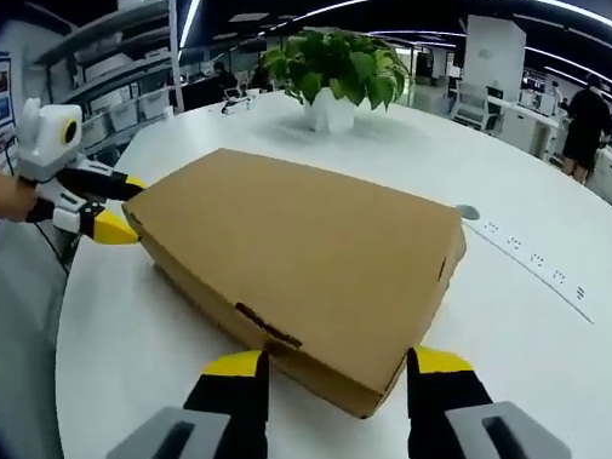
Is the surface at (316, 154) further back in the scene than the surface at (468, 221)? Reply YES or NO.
YES
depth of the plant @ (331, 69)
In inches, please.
approximately 20.0 inches
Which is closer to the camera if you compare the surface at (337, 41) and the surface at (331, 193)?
the surface at (331, 193)
